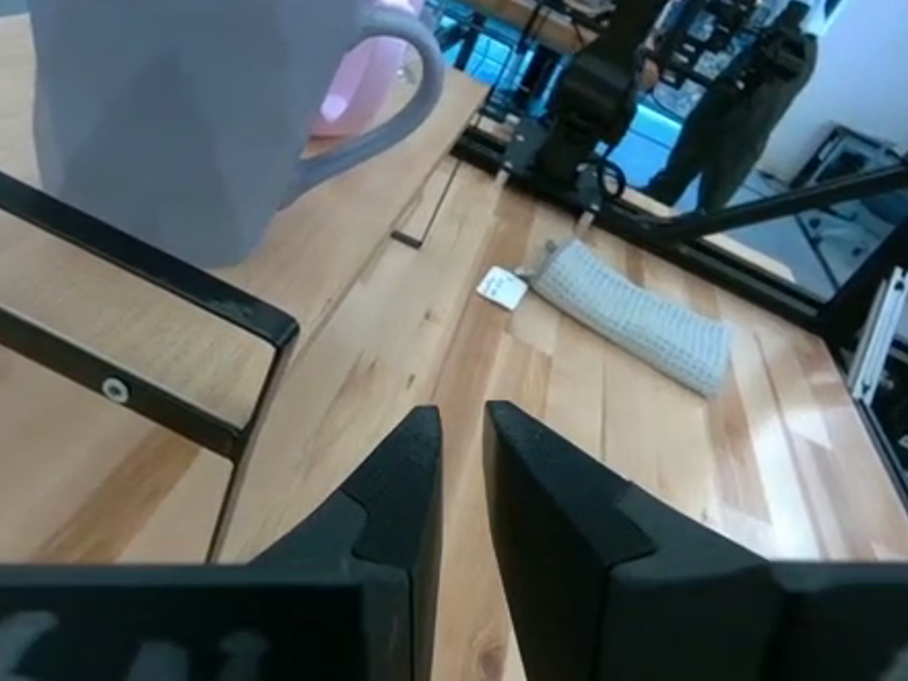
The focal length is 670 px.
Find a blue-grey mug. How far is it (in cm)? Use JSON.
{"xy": [207, 83], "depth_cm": 16.7}
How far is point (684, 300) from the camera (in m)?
0.73
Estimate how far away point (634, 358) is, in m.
0.59
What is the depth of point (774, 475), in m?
0.53
